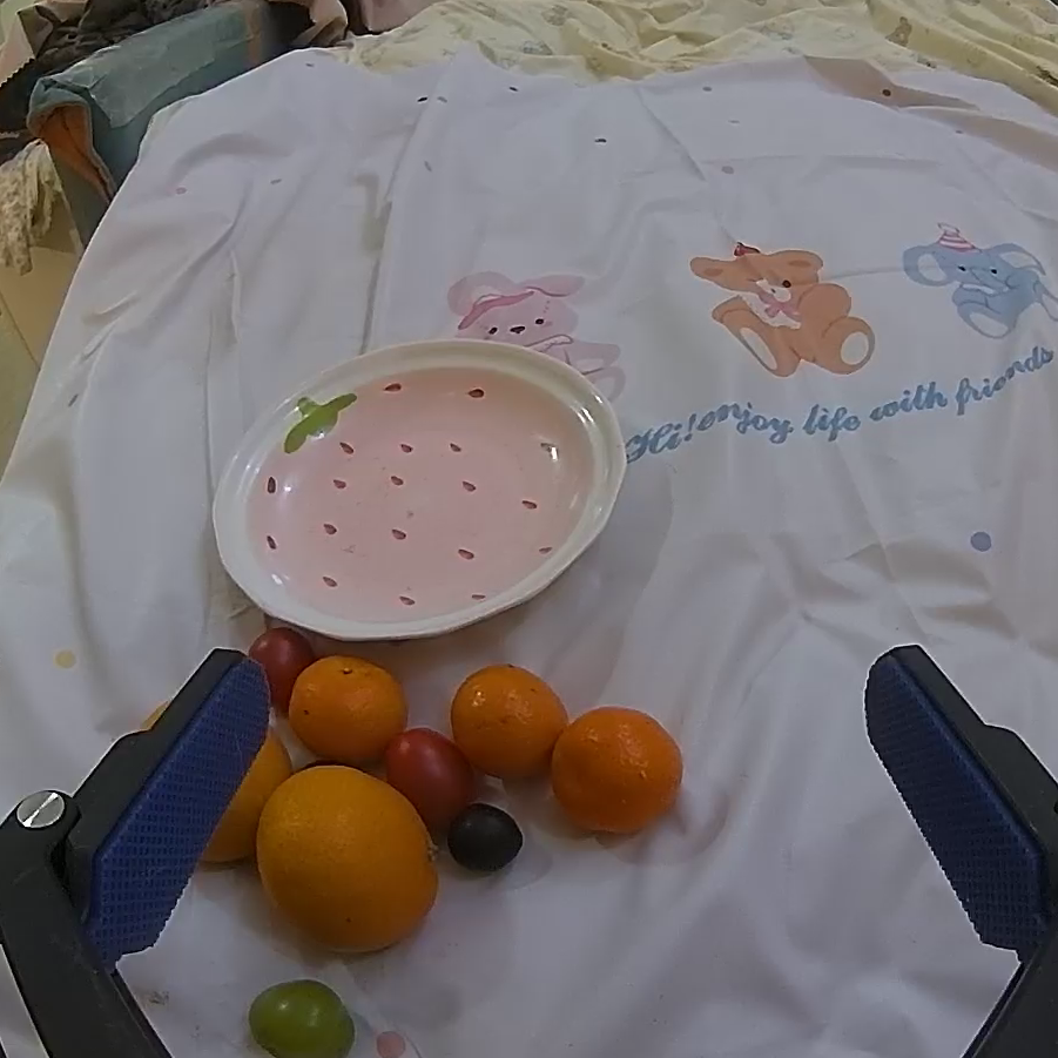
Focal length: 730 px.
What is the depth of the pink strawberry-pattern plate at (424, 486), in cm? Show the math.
True size: about 19.7 cm
Edges: (221, 554), (616, 423)
Size in pixels = sqrt((616 - 221)^2 + (554 - 423)^2) = 416 px
Depth = focal length * true size / size in pixels = 730 * 19.7 / 416 = 34.6 cm
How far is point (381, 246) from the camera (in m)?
0.50
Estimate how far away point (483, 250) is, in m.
0.52
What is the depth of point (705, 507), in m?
0.32
